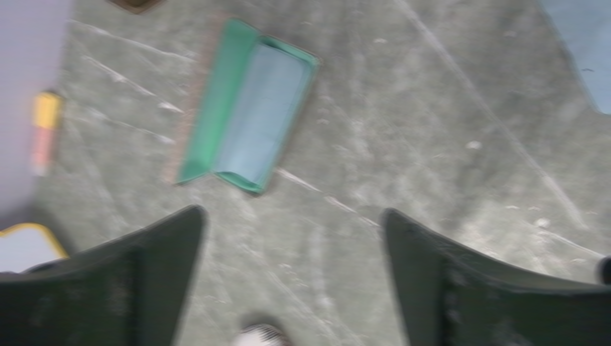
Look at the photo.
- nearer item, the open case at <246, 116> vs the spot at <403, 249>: The spot at <403, 249>
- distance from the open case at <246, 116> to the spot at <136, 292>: 257 millimeters
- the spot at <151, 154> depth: 389 millimeters
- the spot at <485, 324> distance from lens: 64 millimeters
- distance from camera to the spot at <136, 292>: 89 millimeters
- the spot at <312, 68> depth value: 302 millimeters
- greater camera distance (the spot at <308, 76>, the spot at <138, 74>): The spot at <138, 74>
